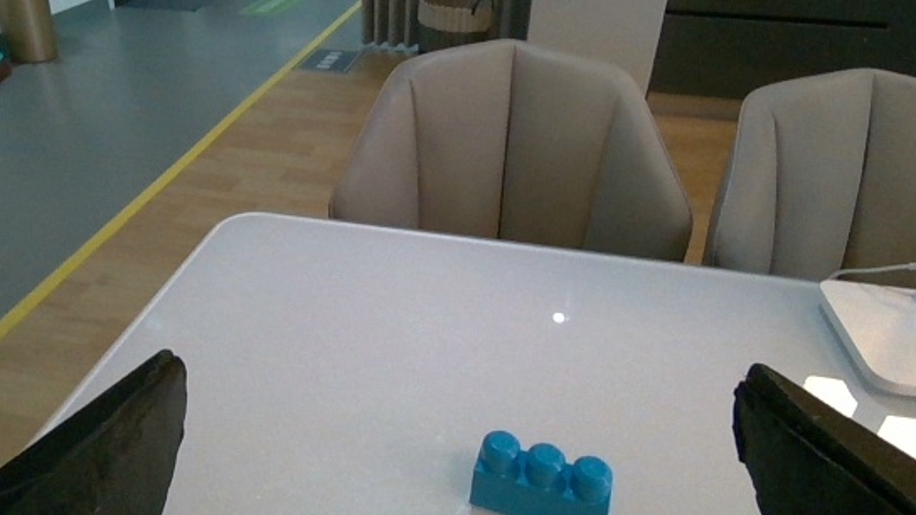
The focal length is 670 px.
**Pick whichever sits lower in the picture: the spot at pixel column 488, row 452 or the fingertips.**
In the picture, the spot at pixel column 488, row 452 appears lower than the fingertips.

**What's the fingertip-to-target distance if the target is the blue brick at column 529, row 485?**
390 millimeters away.

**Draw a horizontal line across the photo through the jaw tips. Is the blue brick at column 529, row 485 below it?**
Yes.

